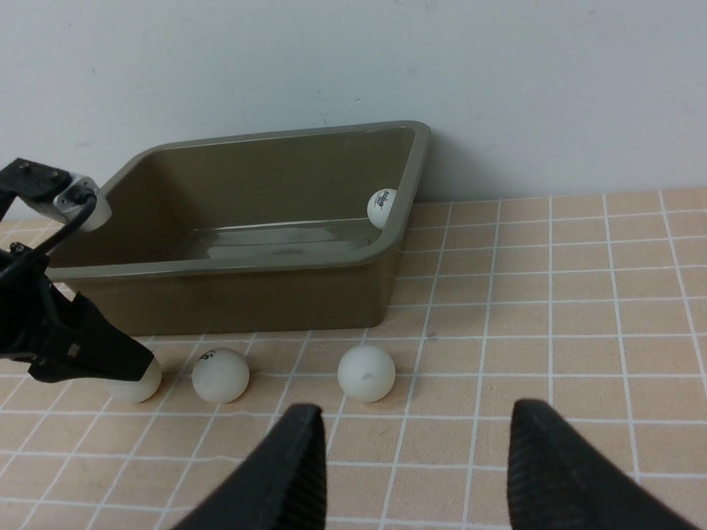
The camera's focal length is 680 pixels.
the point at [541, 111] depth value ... 59.7 centimeters
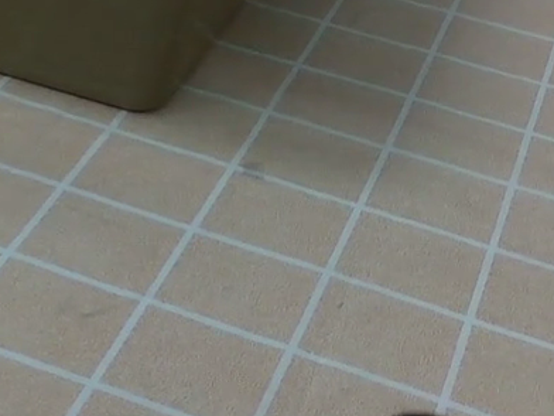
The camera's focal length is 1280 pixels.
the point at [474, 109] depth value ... 51.1 centimeters
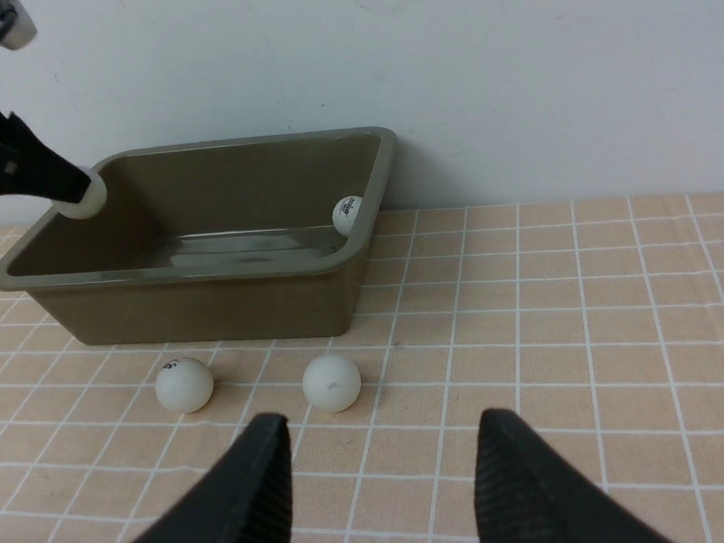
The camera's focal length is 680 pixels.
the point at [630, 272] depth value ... 53.7 centimeters
